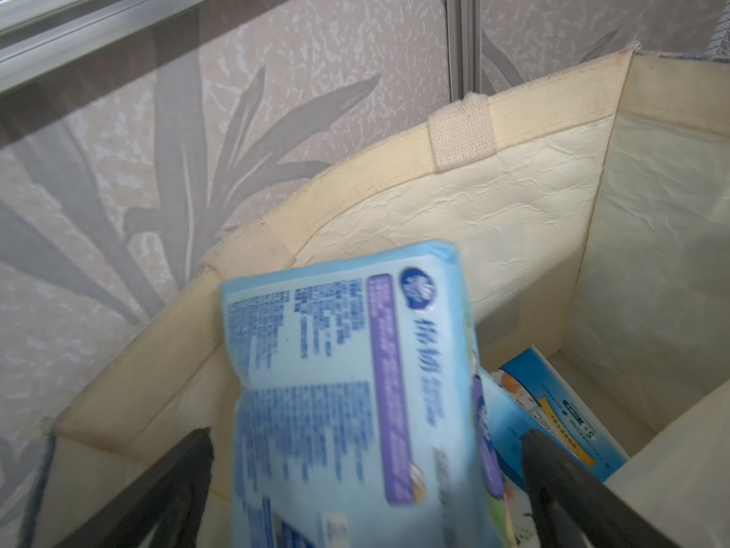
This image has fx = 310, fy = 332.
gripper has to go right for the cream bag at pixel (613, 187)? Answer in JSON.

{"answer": true}

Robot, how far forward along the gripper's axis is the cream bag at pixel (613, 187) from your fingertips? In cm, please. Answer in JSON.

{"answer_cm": 14.6}

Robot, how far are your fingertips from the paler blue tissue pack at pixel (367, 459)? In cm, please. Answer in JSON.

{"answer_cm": 0.6}

